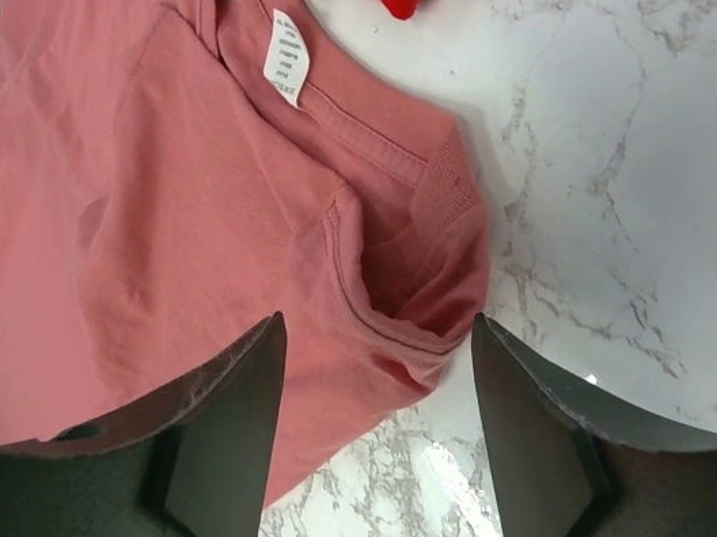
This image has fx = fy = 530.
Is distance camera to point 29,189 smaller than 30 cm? Nope
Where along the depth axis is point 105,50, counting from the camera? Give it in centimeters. 33.6 cm
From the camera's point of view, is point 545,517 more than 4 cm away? Yep
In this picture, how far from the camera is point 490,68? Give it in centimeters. 16.6 cm
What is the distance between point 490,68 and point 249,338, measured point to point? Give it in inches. 4.4 in
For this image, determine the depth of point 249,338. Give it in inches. 5.0 in
